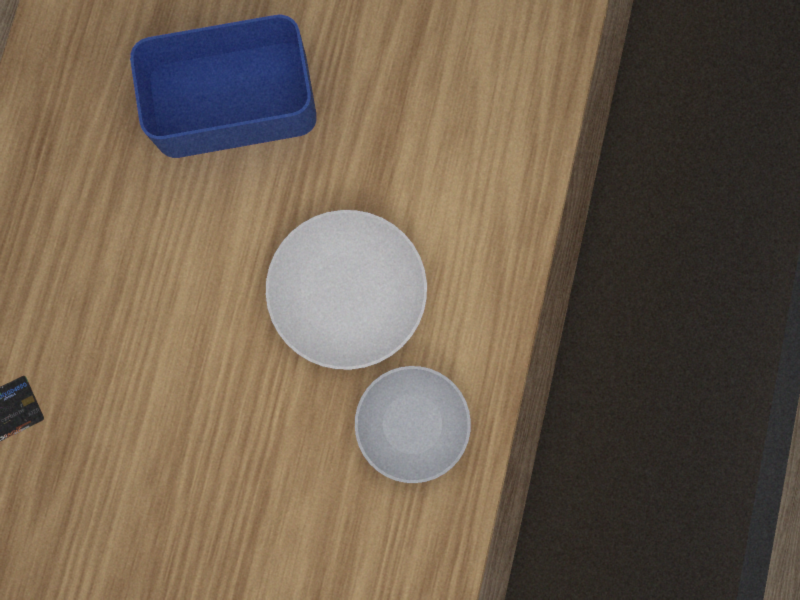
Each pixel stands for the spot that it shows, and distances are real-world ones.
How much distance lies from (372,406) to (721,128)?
514 mm

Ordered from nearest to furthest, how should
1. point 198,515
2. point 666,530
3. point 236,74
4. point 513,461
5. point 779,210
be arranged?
1. point 779,210
2. point 666,530
3. point 198,515
4. point 236,74
5. point 513,461

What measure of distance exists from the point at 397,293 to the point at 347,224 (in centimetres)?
9.2

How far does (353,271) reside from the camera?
0.97 m

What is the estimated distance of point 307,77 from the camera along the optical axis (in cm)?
94.1

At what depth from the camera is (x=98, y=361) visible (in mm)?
967

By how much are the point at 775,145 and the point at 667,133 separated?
48.6 centimetres

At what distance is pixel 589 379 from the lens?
1.46 meters

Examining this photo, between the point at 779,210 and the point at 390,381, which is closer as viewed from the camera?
the point at 779,210

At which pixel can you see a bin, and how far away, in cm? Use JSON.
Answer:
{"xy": [223, 86], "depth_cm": 100.6}

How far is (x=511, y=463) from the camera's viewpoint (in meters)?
1.83

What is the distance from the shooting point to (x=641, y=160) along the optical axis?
1454mm

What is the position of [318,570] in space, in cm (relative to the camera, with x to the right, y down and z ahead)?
(-8.6, 28.4, 93.6)

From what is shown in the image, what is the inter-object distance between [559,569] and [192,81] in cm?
87.6

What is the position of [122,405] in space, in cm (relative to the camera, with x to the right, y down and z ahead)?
(-29.9, 11.4, 96.0)

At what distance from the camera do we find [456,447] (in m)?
0.93

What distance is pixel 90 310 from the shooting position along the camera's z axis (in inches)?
38.38
